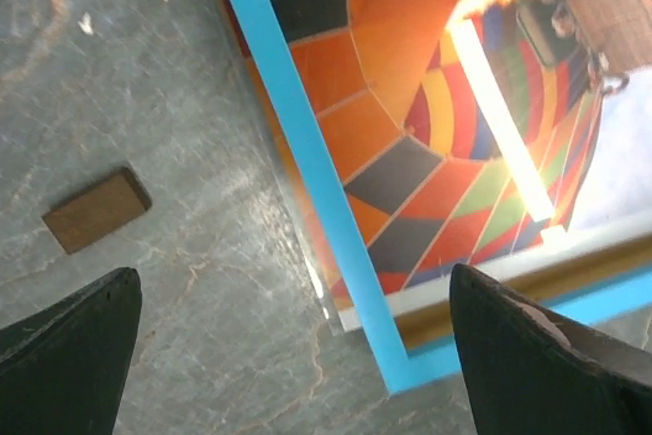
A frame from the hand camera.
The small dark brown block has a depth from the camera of 0.327m.
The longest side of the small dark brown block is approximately 0.063m.
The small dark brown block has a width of 0.029m.
